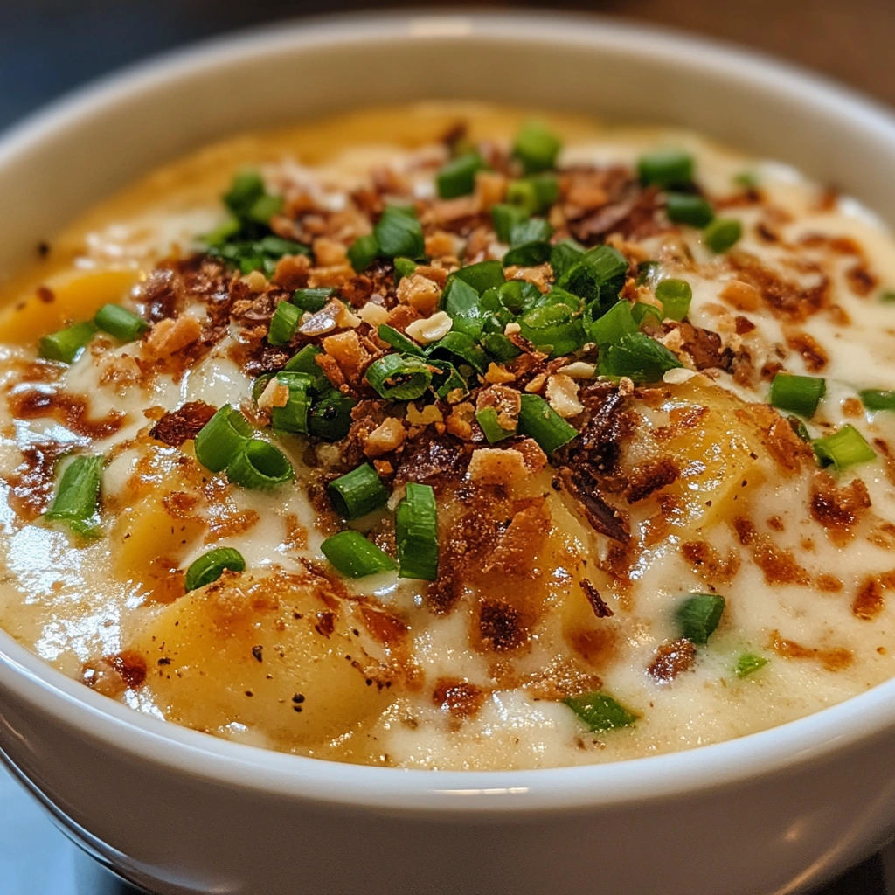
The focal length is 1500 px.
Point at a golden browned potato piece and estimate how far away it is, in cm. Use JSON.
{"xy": [264, 660], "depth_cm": 19.9}
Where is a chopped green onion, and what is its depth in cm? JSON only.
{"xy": [417, 533], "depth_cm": 21.2}
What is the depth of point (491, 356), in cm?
23.4
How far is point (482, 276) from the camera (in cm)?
25.0
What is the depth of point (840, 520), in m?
0.226
